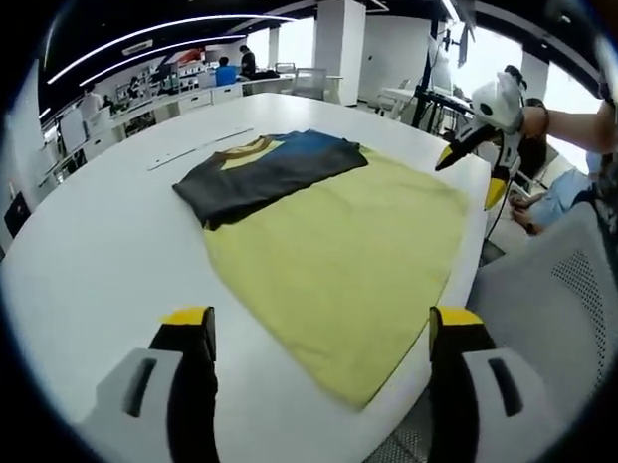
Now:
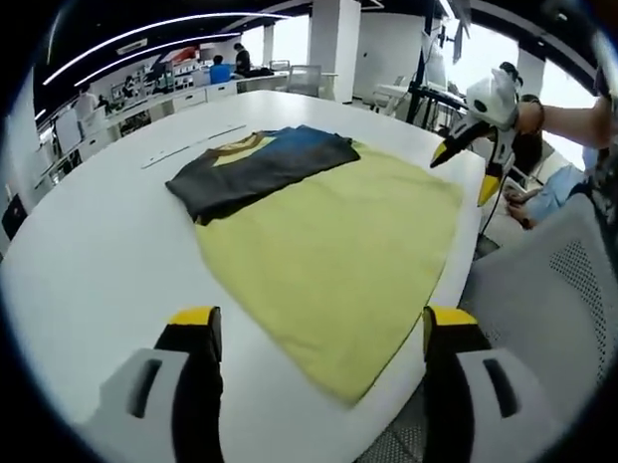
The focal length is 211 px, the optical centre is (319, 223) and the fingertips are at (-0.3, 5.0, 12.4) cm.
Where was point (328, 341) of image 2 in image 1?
[336, 347]
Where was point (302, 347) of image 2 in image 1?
[311, 353]
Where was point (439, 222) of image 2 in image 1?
[444, 230]
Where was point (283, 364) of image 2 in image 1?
[292, 371]
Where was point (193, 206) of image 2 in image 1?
[201, 211]
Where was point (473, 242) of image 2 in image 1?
[478, 248]
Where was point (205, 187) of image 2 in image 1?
[213, 191]
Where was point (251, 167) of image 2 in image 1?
[258, 172]
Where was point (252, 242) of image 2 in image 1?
[261, 248]
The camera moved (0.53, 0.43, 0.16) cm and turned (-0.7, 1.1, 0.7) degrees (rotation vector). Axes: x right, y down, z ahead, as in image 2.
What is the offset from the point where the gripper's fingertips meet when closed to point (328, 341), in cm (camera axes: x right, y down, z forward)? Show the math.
Match in image 1: (336, 347)
Lens distortion: too large to triangulate
Depth by eye ≈ 14.7 cm
Right of the camera ≈ 0.7 cm
Down from the camera ≈ 9.2 cm
From the fingertips = (right, down, depth) − fingertips = (0.7, 9.2, 14.7) − (-0.3, 5.0, 12.4) = (1.0, 4.2, 2.3) cm
Between the fingers? no
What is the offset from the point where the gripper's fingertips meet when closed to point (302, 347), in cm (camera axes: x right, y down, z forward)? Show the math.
Match in image 1: (311, 353)
Lens distortion: too large to triangulate
Depth by eye ≈ 14.3 cm
Right of the camera ≈ -1.4 cm
Down from the camera ≈ 9.5 cm
From the fingertips = (right, down, depth) − fingertips = (-1.4, 9.5, 14.3) − (-0.3, 5.0, 12.4) = (-1.1, 4.5, 1.9) cm
Between the fingers? no
